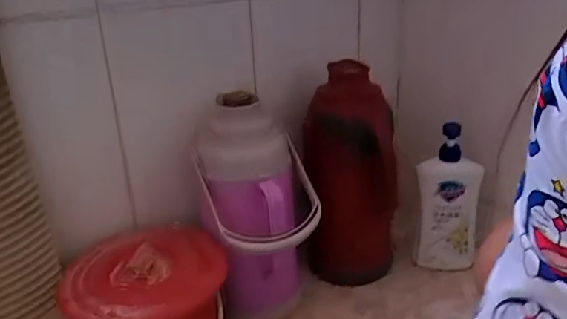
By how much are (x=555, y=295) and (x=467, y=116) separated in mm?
733

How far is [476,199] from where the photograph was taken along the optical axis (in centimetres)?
95.4

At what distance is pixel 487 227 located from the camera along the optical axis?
96.4 centimetres

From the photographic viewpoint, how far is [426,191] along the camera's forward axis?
0.94 m

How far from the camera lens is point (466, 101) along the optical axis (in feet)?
3.15

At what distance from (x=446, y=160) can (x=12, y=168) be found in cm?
69.9

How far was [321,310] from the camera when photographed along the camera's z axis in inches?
35.28

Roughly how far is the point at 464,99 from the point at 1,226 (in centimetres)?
79.3

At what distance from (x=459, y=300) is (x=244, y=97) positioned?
1.690 feet

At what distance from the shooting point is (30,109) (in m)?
0.98

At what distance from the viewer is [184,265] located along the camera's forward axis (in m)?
0.73

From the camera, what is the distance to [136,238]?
2.599 feet

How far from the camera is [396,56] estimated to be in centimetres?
107.9

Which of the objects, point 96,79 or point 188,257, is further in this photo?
point 96,79

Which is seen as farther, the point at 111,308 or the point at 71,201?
the point at 71,201

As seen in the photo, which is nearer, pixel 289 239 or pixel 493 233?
pixel 289 239

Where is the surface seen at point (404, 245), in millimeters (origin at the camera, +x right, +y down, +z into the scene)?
(238, 170, 1013)

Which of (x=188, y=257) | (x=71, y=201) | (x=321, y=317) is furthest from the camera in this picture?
(x=71, y=201)

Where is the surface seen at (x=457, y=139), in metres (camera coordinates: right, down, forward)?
(0.311, -0.036, 0.923)

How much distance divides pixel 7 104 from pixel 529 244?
0.64m

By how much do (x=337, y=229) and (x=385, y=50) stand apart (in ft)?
1.25

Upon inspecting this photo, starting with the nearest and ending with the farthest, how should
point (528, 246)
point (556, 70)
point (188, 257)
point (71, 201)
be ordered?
1. point (556, 70)
2. point (528, 246)
3. point (188, 257)
4. point (71, 201)

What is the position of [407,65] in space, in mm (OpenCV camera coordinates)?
(268, -204, 1120)
